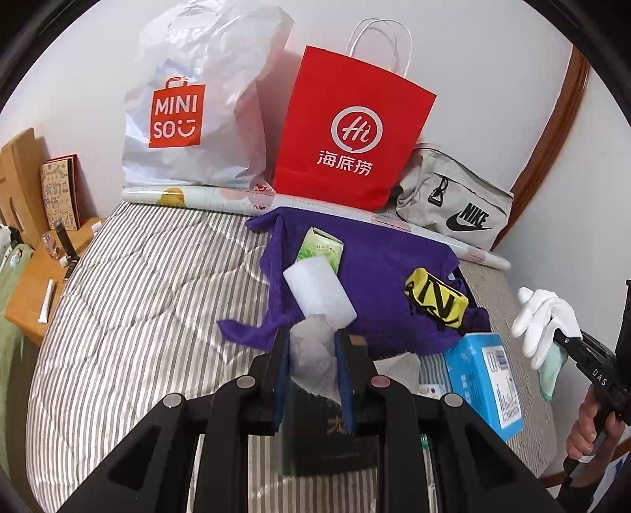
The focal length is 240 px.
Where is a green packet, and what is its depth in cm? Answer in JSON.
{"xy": [318, 243], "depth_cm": 32.0}
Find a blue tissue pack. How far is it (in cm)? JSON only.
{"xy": [480, 376], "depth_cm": 22.0}
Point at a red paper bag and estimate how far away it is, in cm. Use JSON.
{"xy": [355, 118], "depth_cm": 32.1}
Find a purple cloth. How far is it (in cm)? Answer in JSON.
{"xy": [379, 257], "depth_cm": 38.2}
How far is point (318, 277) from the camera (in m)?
0.26
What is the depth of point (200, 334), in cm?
23.2
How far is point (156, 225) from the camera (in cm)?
30.4
